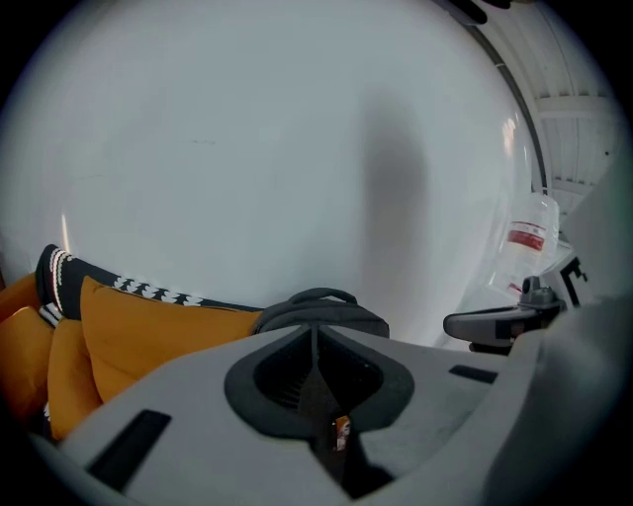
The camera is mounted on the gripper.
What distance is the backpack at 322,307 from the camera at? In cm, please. 27.4
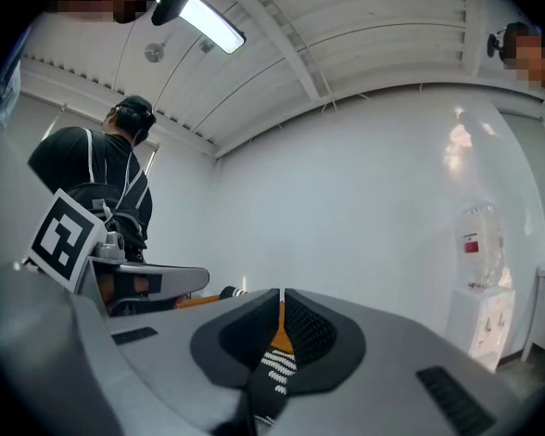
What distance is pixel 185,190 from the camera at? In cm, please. 200.4
